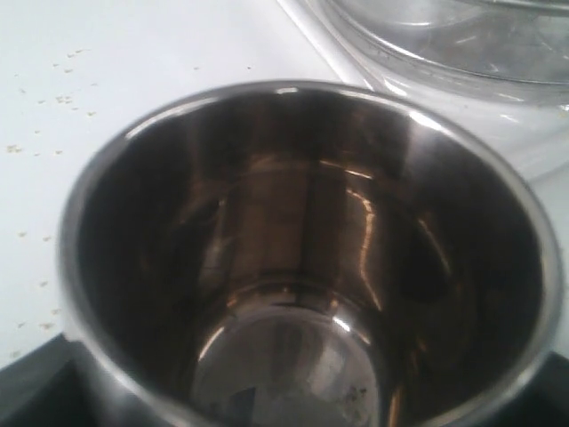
> Distance from the sieve at (462, 36) to point (266, 157)?
[A] 103 millimetres [B] 71 millimetres
[A]
> Work out how far the sieve at (462, 36) is from the camera's viewpoint.
[A] 165 millimetres [B] 260 millimetres
[A]
> Point (395, 166) and point (160, 68): which of them is farther from the lens?
[A] point (395, 166) [B] point (160, 68)
[B]
> What is the true 3D distance from point (44, 174) to point (280, 199)?
[A] 109 millimetres [B] 56 millimetres [C] 28 millimetres
[A]
> Does the gap between the lens and point (280, 199) exceed 80 millimetres?
[A] Yes [B] No
[A]
> the depth at point (266, 157)?
[A] 109 millimetres [B] 420 millimetres [C] 213 millimetres
[A]
